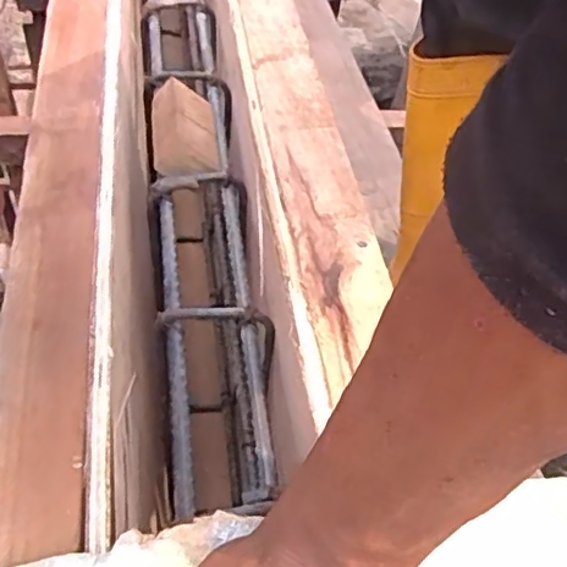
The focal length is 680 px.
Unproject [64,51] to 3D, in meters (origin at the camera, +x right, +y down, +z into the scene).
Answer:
(-0.196, -0.207, 0.614)

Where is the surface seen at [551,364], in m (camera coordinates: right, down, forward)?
(0.061, 0.018, 0.155)

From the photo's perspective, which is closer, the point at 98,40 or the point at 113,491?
the point at 113,491

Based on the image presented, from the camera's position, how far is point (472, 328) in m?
0.17

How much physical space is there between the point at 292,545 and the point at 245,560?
3.1cm

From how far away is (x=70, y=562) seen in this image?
12.09 inches

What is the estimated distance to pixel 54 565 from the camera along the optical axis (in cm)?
30.5

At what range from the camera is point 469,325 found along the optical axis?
0.17 meters

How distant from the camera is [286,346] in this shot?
49.4 cm

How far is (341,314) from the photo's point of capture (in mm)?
430

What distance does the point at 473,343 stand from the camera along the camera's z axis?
16.8 centimetres

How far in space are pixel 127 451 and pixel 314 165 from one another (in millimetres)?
262

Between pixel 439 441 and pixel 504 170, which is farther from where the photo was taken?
pixel 439 441

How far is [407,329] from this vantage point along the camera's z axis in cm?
19.2

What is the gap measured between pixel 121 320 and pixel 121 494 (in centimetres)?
11.5

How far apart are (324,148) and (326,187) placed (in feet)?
0.15

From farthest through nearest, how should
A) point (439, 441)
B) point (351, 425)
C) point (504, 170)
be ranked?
point (351, 425)
point (439, 441)
point (504, 170)

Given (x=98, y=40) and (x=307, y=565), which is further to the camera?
(x=98, y=40)

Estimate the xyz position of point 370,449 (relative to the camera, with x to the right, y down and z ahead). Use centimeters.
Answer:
(2.8, 5.2, 21.4)

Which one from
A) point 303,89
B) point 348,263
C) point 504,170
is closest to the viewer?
point 504,170

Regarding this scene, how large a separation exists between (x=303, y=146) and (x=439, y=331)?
38.6 cm

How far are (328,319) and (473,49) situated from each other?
0.34 metres

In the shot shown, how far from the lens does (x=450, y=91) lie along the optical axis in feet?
2.08
